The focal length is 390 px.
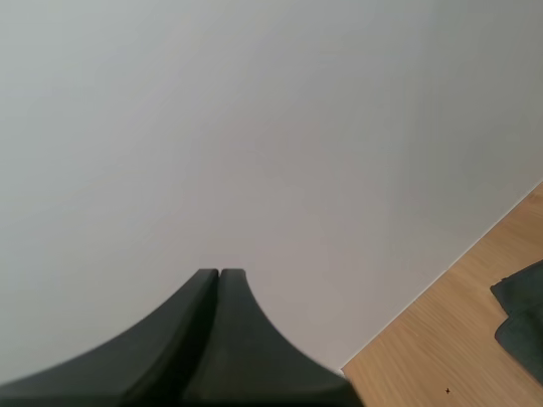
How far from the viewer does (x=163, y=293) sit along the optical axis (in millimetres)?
429

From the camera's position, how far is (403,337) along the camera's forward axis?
499mm

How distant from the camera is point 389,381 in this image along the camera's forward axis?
477mm

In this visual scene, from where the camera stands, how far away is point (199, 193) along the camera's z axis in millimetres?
390

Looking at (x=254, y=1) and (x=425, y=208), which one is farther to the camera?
(x=425, y=208)

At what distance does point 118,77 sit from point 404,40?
10.63 inches

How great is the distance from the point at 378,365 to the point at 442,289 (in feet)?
0.410

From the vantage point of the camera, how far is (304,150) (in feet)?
1.305

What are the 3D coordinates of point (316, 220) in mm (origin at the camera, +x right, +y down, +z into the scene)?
(49, 19, 436)

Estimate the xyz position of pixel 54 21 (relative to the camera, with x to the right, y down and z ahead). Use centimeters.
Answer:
(-17.3, -14.5, 29.9)

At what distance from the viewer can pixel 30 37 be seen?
30.0cm

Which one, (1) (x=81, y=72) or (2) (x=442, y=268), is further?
(2) (x=442, y=268)

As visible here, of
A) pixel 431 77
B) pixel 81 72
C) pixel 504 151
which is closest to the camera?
pixel 81 72

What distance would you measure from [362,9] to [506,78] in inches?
7.34

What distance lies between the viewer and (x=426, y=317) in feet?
1.617

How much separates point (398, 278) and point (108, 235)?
0.348 meters

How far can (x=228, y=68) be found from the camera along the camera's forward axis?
1.136ft

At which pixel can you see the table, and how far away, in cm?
[436, 376], 44.0 cm
